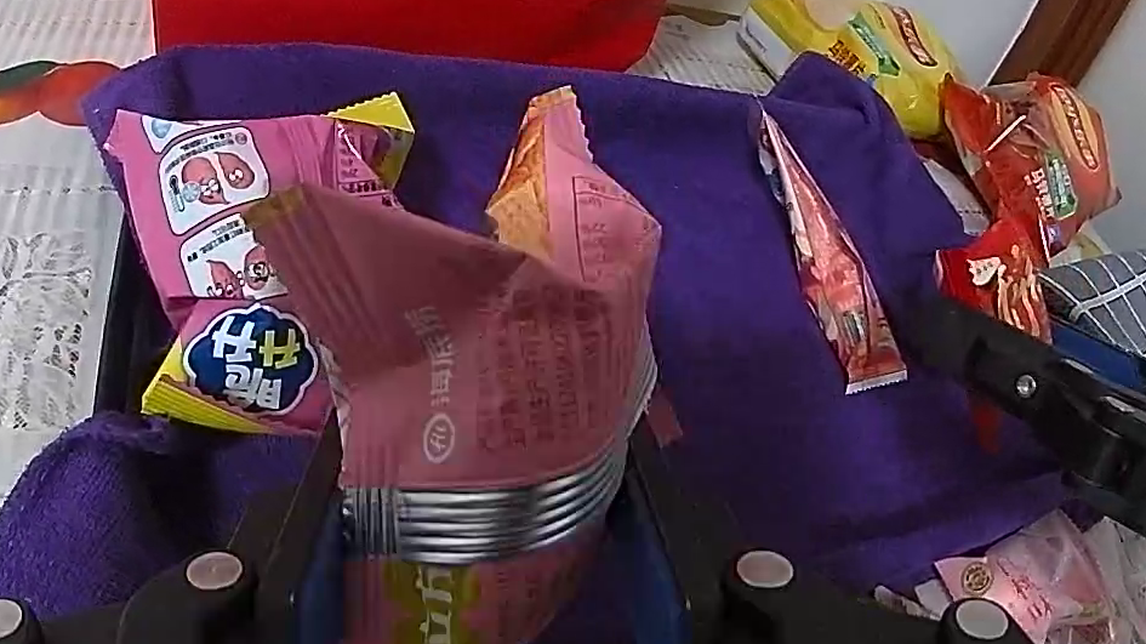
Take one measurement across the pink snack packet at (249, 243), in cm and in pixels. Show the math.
Real span ≈ 7.5 cm
Opposite edges: (245, 428), (252, 119)
Span in pixels = √((252 - 245)² + (428 - 119)²) = 309 px
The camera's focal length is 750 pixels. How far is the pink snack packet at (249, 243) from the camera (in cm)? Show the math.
Distance = focal length · real span / span in pixels = 750 · 7.5 / 309 = 18.2 cm
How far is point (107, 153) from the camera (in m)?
0.20
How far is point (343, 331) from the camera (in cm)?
8.5
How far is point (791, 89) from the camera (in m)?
0.35
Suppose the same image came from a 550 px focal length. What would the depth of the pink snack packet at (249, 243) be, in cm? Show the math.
Distance = focal length · real span / span in pixels = 550 · 7.5 / 309 = 13.3 cm
